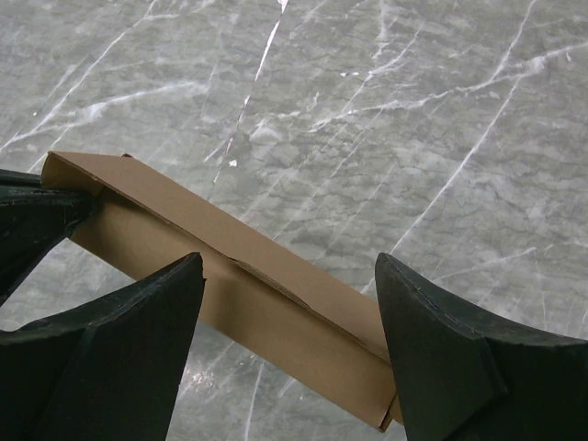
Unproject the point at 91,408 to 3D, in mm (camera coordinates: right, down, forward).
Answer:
(-42, 38, 72)

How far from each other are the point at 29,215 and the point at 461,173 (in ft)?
0.933

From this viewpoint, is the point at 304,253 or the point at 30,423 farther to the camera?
the point at 304,253

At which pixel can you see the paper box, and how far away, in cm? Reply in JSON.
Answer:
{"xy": [175, 220], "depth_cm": 16.0}

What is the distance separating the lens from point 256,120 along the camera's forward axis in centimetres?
29.4

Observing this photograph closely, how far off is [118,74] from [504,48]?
33.7cm

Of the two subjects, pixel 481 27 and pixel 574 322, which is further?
pixel 481 27

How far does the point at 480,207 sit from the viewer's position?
287mm

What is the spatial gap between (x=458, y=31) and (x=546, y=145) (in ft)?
0.416

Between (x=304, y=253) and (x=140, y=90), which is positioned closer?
(x=304, y=253)

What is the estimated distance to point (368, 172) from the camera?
0.289 meters

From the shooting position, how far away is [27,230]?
0.145m

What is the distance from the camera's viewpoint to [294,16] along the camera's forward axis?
318mm

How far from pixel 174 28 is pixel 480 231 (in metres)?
0.307

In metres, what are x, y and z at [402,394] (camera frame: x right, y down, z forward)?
(0.031, 0.054, 0.109)

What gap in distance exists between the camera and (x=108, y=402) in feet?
0.255

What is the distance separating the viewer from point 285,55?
1.013 feet

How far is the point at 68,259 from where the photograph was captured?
0.263m
